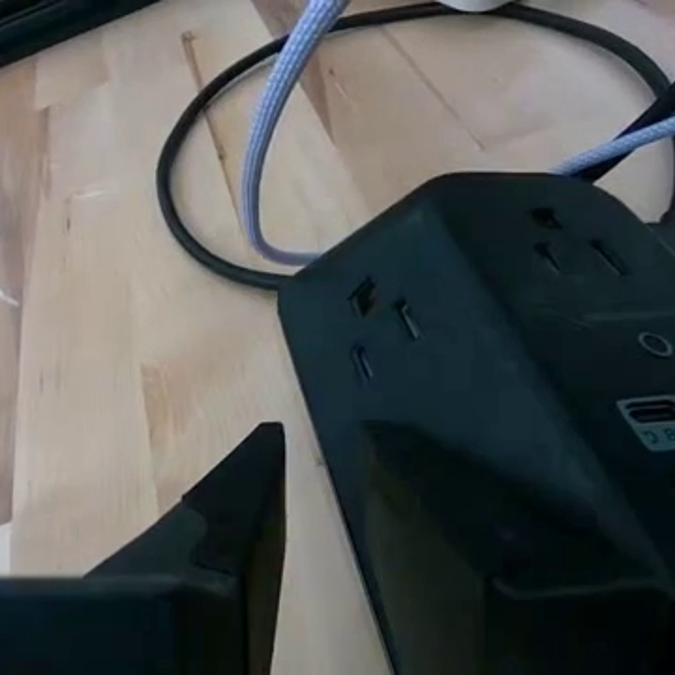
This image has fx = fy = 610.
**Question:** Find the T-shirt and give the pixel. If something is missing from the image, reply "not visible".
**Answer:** not visible

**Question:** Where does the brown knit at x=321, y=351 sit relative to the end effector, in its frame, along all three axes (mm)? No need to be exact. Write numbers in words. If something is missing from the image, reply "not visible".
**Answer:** not visible

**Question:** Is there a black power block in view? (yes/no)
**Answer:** yes

